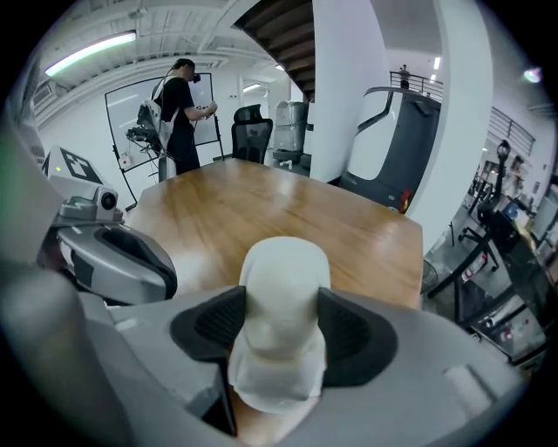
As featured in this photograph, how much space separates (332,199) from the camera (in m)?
0.348

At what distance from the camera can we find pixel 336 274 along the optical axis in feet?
0.590

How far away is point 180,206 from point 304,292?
41.3 cm

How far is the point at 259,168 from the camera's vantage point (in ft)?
1.902

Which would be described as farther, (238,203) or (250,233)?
(238,203)

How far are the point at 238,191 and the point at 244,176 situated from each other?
13.1 centimetres

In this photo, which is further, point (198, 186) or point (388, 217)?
point (198, 186)

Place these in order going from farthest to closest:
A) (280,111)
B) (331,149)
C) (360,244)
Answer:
(280,111) → (331,149) → (360,244)

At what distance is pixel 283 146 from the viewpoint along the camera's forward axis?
80.28 inches

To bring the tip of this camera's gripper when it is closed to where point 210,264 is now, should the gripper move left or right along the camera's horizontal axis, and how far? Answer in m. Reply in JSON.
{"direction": "left", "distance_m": 0.105}

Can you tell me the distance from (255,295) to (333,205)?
0.981 feet

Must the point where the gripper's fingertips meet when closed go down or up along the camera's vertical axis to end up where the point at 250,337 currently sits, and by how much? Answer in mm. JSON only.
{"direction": "down", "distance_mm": 40}

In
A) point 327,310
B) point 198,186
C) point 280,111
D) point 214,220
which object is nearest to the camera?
point 327,310

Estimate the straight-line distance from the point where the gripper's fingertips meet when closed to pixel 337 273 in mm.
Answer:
122

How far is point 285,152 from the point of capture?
2016mm

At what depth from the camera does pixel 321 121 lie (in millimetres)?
864

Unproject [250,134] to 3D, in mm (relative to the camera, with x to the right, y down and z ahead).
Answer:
(-268, -819, 1062)

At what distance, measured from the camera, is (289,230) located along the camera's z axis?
25.6 centimetres

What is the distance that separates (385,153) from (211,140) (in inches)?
70.87

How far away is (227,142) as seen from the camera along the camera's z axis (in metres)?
2.812

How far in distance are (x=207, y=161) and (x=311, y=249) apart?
3349 mm

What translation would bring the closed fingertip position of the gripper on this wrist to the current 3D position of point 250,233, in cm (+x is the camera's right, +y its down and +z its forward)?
(-4.9, -3.2, 14.2)

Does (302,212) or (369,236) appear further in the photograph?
(302,212)

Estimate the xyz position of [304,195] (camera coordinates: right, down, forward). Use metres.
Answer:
(0.071, -0.079, 0.367)

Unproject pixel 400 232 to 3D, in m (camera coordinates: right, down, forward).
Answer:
(0.278, 0.023, 0.239)

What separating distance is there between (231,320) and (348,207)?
0.340 meters

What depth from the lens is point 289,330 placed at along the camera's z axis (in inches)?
3.19
